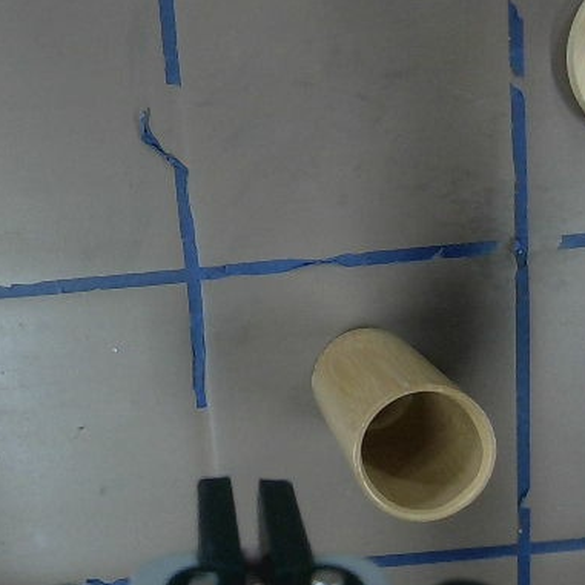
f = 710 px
Query: Not the length, the width: how wide is the cup at 415,439? Measure in cm. Round it. Answer in JSON.
Result: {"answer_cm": 8}
